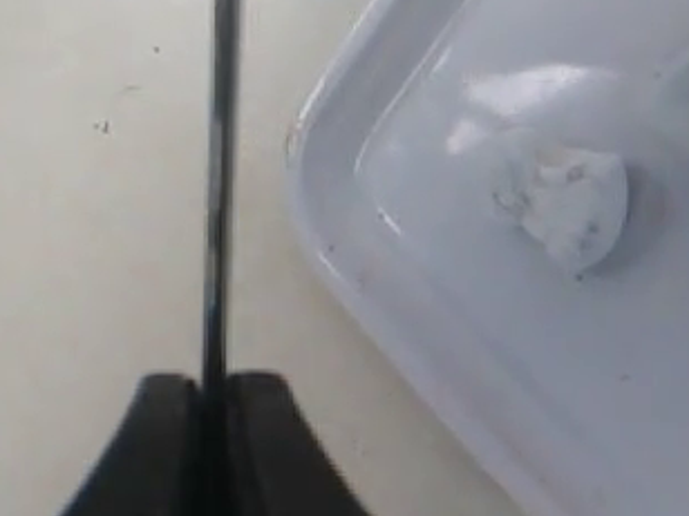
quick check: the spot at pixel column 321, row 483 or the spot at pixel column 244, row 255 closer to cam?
the spot at pixel column 321, row 483

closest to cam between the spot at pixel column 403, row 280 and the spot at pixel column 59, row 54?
the spot at pixel column 403, row 280

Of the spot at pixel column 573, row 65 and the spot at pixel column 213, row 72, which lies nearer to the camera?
the spot at pixel column 573, row 65

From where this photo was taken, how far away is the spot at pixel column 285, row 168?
approx. 0.283 m

